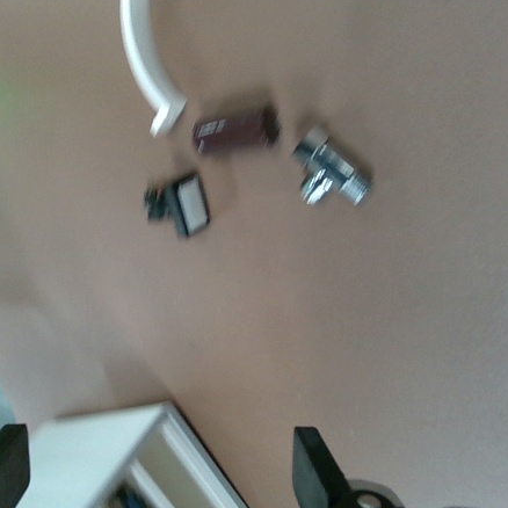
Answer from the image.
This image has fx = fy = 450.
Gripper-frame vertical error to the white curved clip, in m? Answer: 0.19 m up
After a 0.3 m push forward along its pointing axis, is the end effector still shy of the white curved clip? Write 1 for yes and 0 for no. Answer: 0
